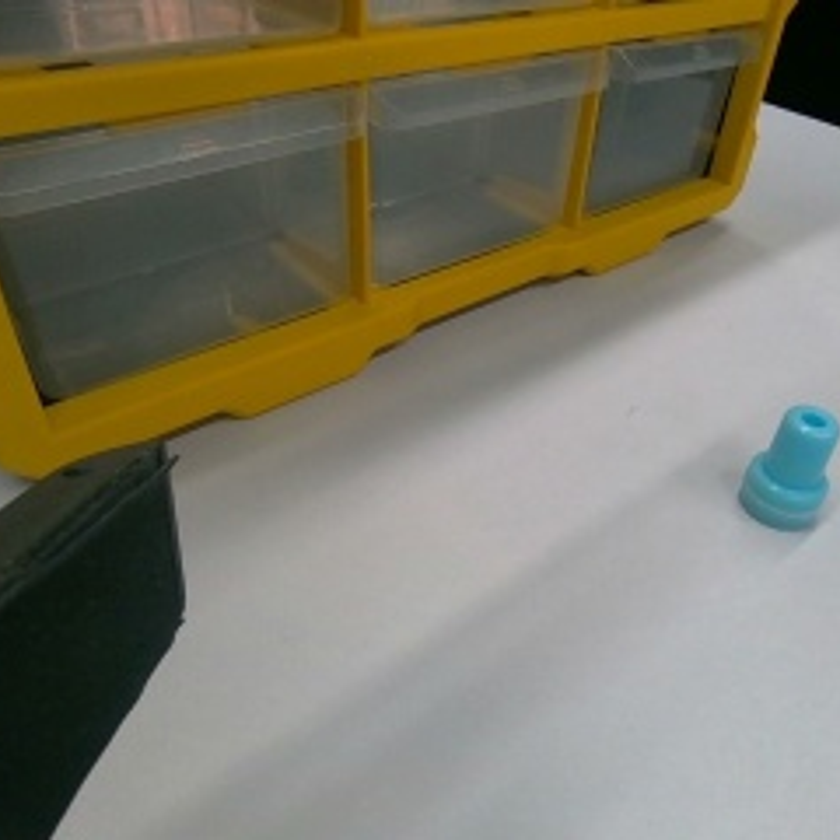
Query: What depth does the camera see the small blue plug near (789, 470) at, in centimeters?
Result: Close to 24.2 cm.
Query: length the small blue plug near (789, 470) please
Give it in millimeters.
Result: Roughly 41 mm at its longest.
